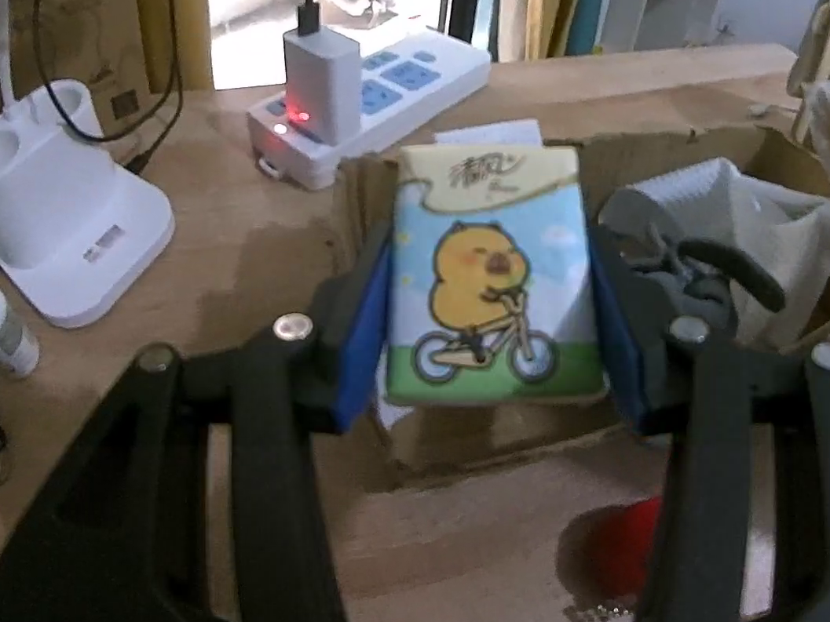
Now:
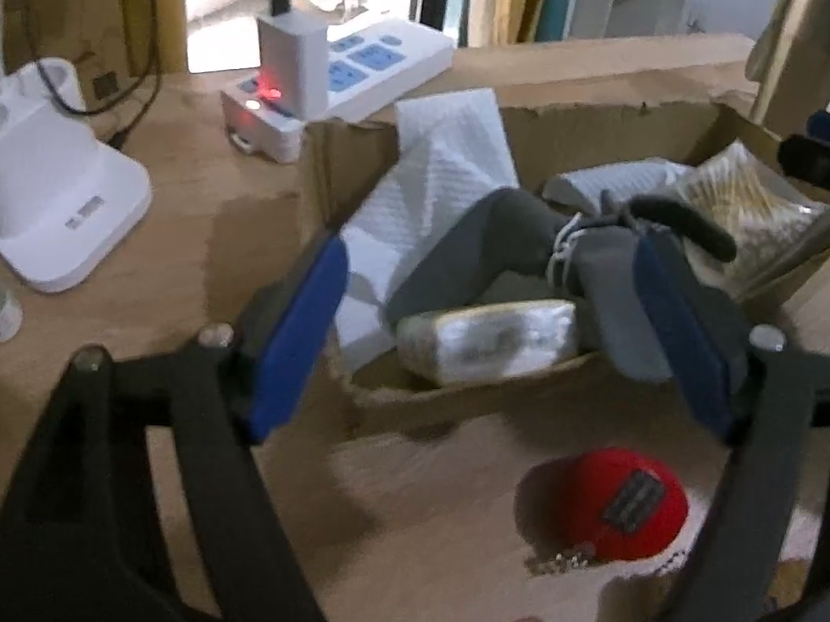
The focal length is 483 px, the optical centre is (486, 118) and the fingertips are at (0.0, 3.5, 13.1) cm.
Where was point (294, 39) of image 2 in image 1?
[324, 62]
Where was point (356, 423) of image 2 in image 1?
[395, 476]
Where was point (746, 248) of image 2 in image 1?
[794, 292]
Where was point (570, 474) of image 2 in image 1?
[616, 522]
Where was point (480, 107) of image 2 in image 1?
[523, 138]
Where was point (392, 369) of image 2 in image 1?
[434, 418]
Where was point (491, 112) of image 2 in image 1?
[535, 144]
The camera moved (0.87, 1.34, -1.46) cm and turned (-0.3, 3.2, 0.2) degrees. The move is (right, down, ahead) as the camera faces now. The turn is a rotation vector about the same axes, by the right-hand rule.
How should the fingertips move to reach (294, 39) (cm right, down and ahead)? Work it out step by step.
Match in image 1: (324, 62)
Lens distortion: too large to triangulate
Depth by eye: about 24.8 cm
Right of the camera: about -10.5 cm
Down from the camera: about -4.4 cm
Offset = (right, down, depth) - fingertips = (-10.5, -4.4, 24.8) - (0.0, 3.5, 13.1) = (-10.5, -7.9, 11.7) cm
Between the fingers? no
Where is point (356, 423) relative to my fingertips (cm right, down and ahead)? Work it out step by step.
Match in image 1: (395, 476)
Lens distortion: too large to triangulate
Depth by eye: about 13.4 cm
Right of the camera: about -4.4 cm
Down from the camera: about 10.2 cm
Offset = (right, down, depth) - fingertips = (-4.4, 10.2, 13.4) - (0.0, 3.5, 13.1) = (-4.4, 6.7, 0.3) cm
Between the fingers? no
